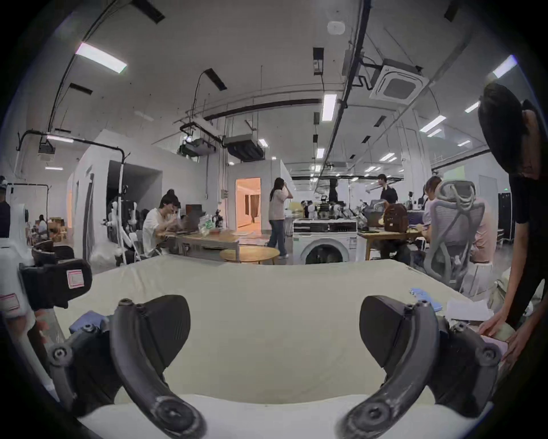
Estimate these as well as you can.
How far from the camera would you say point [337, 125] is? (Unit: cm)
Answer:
432 cm
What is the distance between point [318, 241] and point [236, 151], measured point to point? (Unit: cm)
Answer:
515 cm
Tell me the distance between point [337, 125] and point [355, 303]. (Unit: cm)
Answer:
529 cm
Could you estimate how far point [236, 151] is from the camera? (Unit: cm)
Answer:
545 cm
